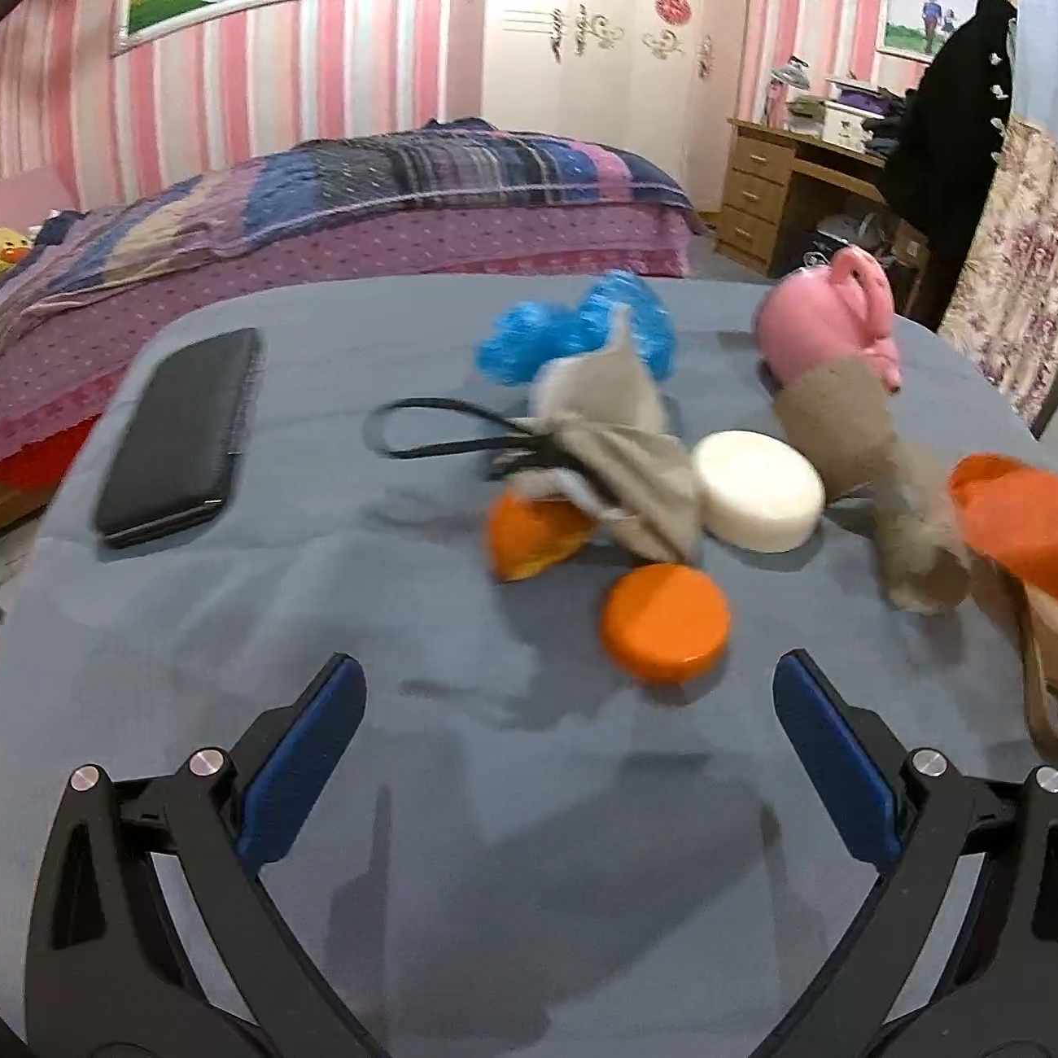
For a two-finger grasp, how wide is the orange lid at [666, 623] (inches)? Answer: 1.6 in
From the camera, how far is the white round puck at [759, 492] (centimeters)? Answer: 18.4 cm
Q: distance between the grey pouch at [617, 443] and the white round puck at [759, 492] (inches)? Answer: 2.8 in
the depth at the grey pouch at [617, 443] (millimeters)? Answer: 145 mm
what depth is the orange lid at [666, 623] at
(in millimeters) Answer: 149 mm
